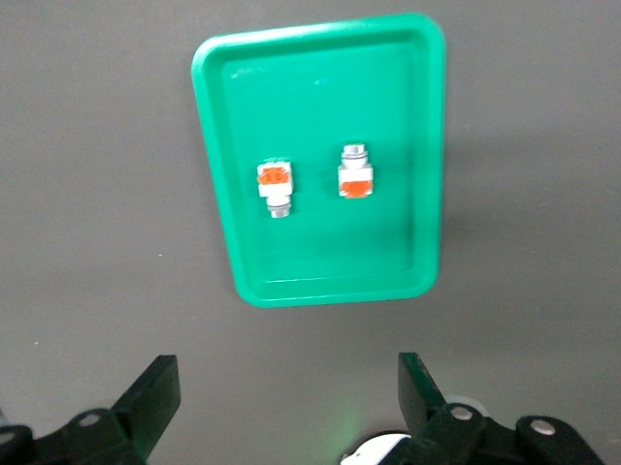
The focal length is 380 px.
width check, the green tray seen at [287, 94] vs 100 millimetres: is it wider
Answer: yes
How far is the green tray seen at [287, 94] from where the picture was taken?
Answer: 0.429 metres
